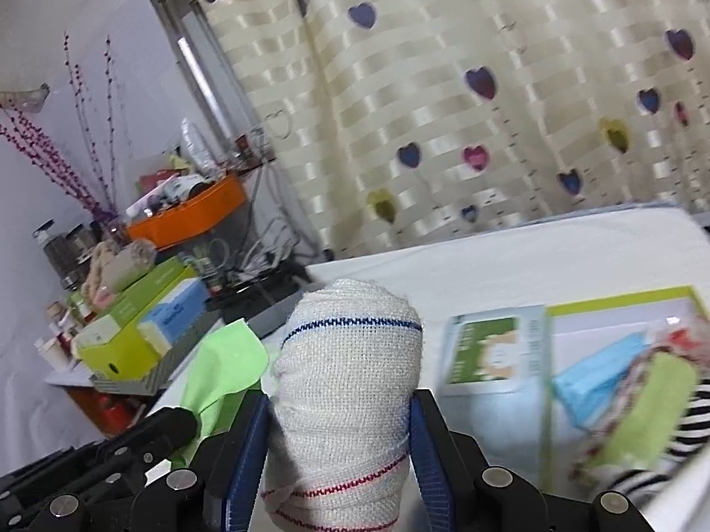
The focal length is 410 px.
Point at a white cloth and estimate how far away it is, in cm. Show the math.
Location: (349, 361)
Endpoints: (274, 405), (407, 420)
Size in pixels = √((407 − 274)² + (420 − 405)²) = 134 px
Physical size ≈ 3.9 cm
Distance from the camera = focal length × physical size ÷ size in pixels = 410 × 3.9 ÷ 134 = 11.9 cm
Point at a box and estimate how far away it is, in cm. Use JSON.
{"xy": [180, 307], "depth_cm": 68.1}
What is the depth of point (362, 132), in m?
0.69
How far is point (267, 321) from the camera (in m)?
0.58
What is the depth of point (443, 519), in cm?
7.4
